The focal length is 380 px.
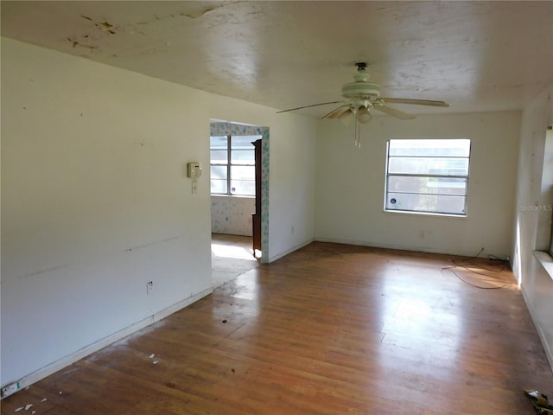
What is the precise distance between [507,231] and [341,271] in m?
2.71

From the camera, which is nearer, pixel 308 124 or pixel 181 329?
pixel 181 329

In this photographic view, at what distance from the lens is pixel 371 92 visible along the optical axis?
2.82 m

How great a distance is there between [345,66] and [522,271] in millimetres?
3360

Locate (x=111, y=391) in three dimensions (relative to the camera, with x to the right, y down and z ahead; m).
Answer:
(-1.09, 1.21, 2.48)

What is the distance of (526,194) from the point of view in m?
4.46

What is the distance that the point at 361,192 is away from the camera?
21.6 feet

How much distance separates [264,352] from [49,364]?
1535 mm

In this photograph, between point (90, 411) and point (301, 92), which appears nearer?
point (90, 411)

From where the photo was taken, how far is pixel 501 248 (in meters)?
5.77

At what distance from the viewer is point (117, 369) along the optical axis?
2727 mm

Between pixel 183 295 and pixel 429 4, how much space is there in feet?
10.8

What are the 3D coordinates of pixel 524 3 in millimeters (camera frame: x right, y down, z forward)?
(1116, -915, 1694)

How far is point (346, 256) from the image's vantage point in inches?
235

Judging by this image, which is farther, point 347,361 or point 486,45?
point 347,361

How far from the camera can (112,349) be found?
3.00 meters

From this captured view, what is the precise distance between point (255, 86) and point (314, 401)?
9.16 ft

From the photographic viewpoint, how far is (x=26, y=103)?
7.86 ft

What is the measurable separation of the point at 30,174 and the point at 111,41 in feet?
3.28

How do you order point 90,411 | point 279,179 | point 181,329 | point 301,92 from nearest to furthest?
point 90,411, point 181,329, point 301,92, point 279,179

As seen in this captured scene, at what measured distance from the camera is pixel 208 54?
2.60m

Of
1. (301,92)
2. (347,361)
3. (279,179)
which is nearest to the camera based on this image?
(347,361)

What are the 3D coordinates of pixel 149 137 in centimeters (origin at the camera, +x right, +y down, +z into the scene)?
(-113, -62, 334)
